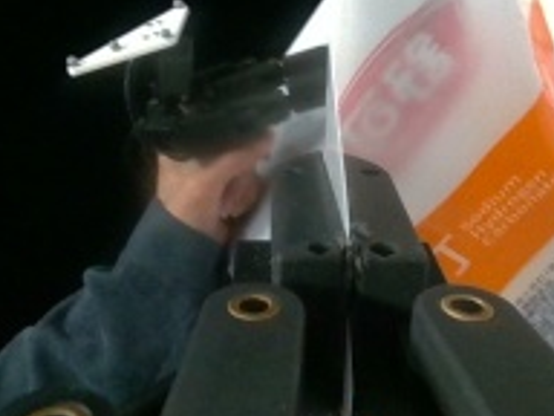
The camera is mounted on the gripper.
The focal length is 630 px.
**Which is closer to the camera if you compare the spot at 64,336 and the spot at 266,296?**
spot at 266,296

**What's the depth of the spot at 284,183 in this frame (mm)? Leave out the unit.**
112

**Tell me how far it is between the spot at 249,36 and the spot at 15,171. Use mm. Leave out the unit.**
528

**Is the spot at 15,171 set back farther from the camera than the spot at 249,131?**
Yes.

